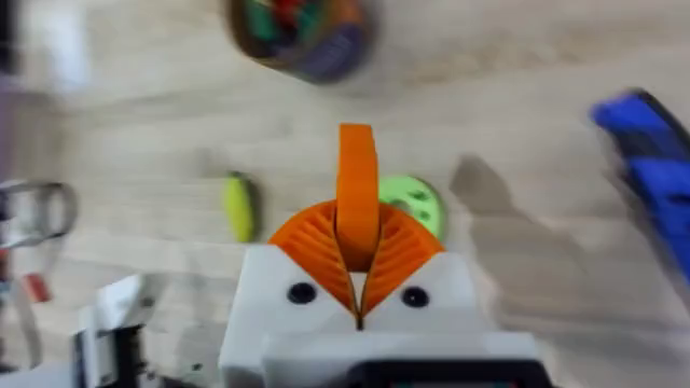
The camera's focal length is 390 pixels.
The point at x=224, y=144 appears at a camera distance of 56 cm.
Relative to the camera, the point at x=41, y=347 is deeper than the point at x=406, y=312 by 61 cm.
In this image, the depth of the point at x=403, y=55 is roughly 44 cm.
